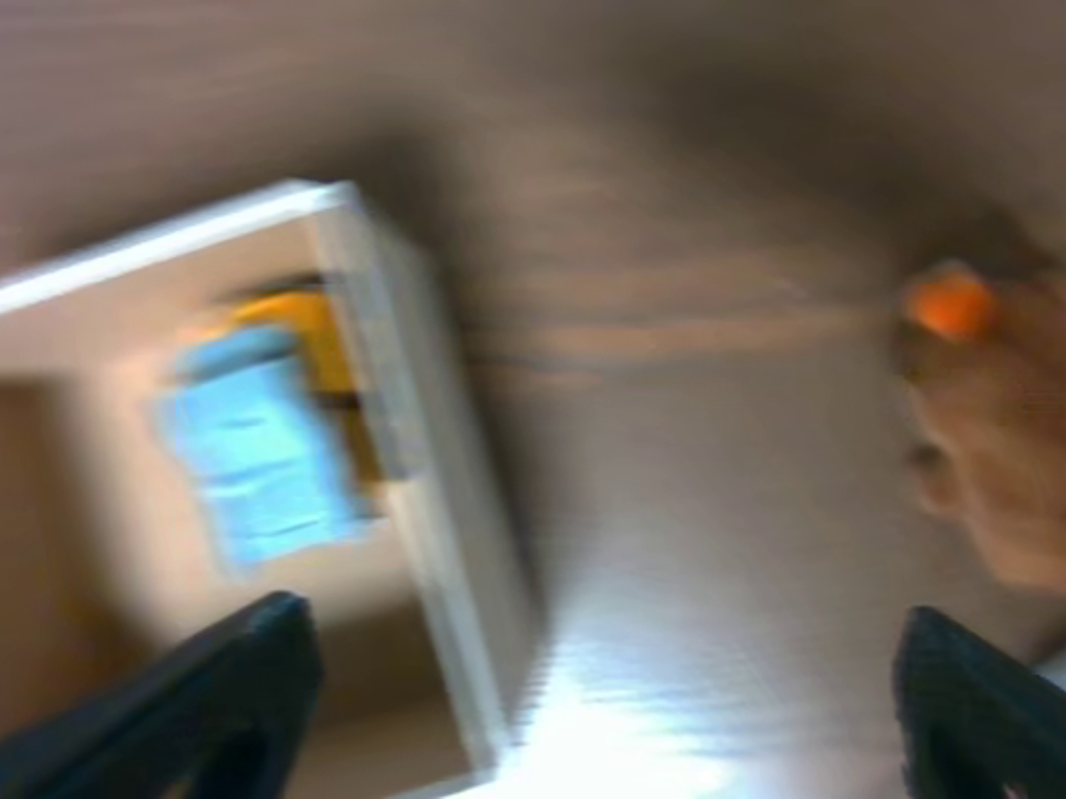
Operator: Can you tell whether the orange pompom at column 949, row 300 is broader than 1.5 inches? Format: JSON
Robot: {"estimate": false}
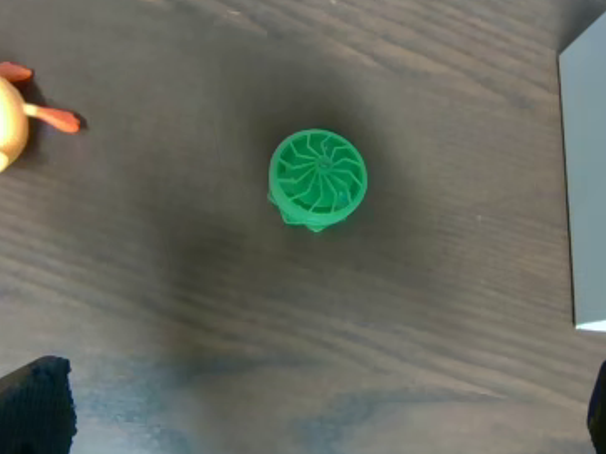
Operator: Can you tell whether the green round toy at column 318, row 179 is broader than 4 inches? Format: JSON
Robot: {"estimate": false}
